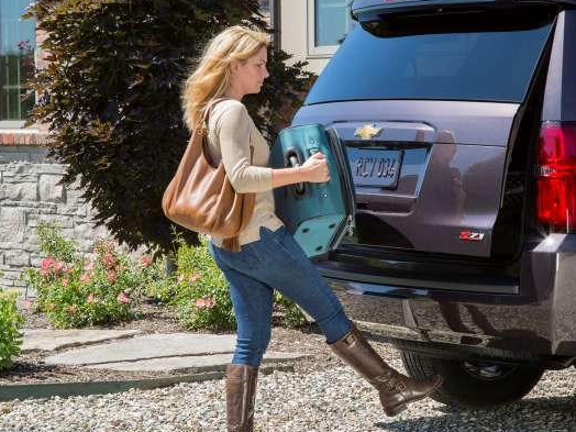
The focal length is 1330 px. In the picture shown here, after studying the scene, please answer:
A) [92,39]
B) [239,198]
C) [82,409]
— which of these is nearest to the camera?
[239,198]

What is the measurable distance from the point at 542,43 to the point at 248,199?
1.25 metres

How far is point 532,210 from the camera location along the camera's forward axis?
4.80m

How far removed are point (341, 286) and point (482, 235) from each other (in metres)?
0.72

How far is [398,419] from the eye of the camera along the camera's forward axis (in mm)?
6012

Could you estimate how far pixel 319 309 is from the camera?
16.9ft

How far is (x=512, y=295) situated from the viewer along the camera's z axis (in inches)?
189

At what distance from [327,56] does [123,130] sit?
2442 mm

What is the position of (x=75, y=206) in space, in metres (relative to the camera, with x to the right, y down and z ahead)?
(-2.00, -0.09, 12.60)

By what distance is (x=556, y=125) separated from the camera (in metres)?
4.76

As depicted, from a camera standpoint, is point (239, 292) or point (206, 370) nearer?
point (239, 292)

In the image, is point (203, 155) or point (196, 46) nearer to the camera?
point (203, 155)

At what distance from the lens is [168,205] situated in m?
5.06

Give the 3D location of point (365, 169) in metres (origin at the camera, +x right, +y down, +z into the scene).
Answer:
(0.31, -0.18, 5.26)

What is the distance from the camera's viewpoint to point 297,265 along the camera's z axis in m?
5.06

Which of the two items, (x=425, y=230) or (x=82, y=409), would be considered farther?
(x=82, y=409)

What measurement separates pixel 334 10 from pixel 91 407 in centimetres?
597

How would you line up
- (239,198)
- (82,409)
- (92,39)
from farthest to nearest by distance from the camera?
(92,39) → (82,409) → (239,198)

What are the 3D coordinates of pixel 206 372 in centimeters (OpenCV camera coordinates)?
(-43, 82, 701)

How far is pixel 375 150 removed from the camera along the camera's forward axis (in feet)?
17.2

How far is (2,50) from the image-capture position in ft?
44.9

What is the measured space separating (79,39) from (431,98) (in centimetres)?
503

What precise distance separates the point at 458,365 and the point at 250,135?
1.85 meters
